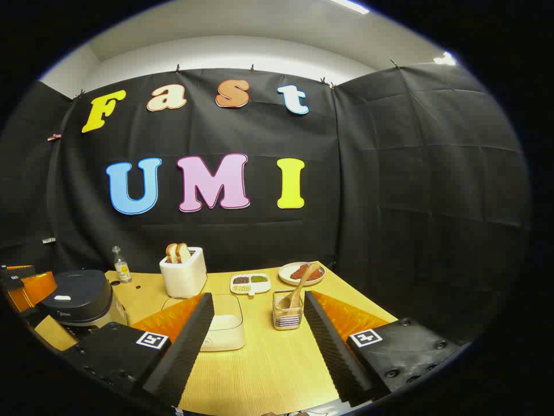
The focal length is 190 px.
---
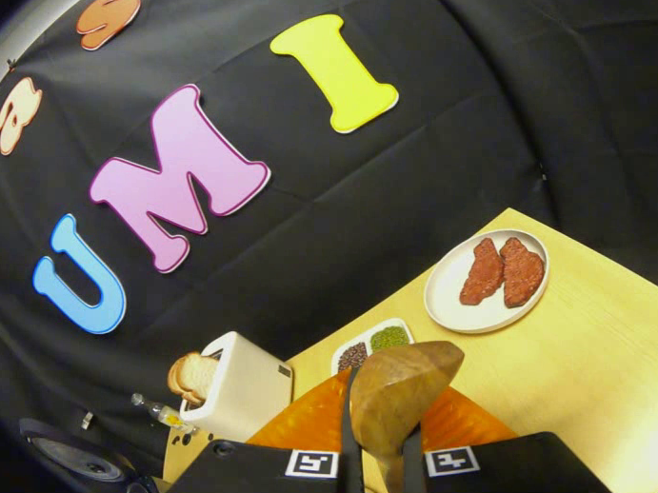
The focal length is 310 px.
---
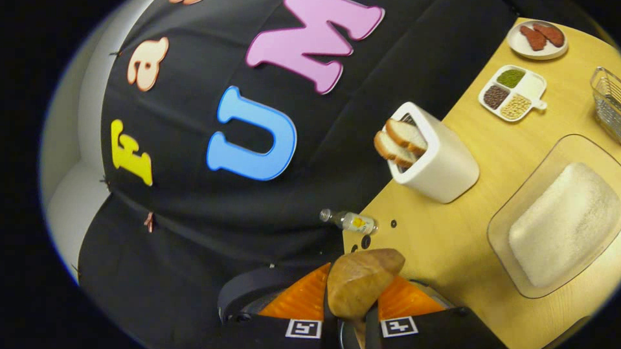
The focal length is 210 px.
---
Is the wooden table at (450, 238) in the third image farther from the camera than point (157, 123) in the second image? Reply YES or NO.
NO

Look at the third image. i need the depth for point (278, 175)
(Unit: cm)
Around 69.8 cm

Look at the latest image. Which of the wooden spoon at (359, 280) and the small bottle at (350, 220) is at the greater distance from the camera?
The small bottle

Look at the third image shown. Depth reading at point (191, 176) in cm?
Around 72.6 cm

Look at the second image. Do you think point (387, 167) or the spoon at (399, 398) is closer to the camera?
The spoon at (399, 398)

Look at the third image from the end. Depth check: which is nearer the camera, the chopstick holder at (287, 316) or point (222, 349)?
Point (222, 349)

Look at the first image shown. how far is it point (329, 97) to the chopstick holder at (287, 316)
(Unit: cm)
Around 171.2 cm

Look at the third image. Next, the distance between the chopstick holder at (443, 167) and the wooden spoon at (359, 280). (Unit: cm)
Around 30.9 cm

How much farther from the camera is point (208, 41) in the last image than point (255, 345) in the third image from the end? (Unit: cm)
12.6 cm

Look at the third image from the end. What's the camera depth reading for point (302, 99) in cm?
Around 113.9 cm

